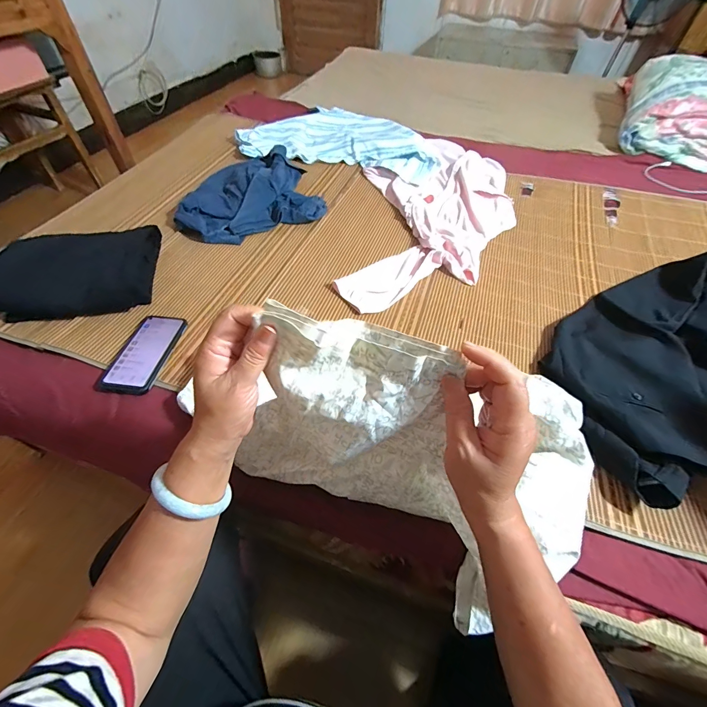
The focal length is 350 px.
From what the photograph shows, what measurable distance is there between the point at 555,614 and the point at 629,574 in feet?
0.789

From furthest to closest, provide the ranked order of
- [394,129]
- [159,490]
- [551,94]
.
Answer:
1. [551,94]
2. [394,129]
3. [159,490]

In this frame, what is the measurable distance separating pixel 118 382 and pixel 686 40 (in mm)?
2835

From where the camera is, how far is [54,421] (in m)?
0.529

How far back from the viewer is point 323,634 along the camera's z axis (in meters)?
0.706

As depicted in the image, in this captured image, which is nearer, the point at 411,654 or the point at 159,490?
the point at 159,490

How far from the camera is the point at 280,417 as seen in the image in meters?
0.427

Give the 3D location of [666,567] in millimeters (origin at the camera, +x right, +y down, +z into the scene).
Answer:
(381, 260, 421)

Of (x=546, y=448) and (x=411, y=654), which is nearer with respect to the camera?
(x=546, y=448)

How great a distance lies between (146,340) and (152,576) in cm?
39.5

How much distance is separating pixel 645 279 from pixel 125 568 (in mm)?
1014

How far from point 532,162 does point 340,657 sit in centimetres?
138.1

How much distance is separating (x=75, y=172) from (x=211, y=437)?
1977 mm

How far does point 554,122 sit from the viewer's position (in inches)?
51.63

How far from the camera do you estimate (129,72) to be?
5.965ft

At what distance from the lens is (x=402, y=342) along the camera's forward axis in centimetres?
28.9

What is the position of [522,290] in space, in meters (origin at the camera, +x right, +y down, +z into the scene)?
(0.373, -0.138, 0.761)

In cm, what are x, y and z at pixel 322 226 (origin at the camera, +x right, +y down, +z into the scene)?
(-7.4, -30.6, 83.4)

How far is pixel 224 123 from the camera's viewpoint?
1.032 metres

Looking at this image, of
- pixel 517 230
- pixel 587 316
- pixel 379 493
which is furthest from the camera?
pixel 517 230

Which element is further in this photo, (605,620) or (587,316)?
(587,316)

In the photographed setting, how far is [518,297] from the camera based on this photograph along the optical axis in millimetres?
746

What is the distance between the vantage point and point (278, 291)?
0.698 m
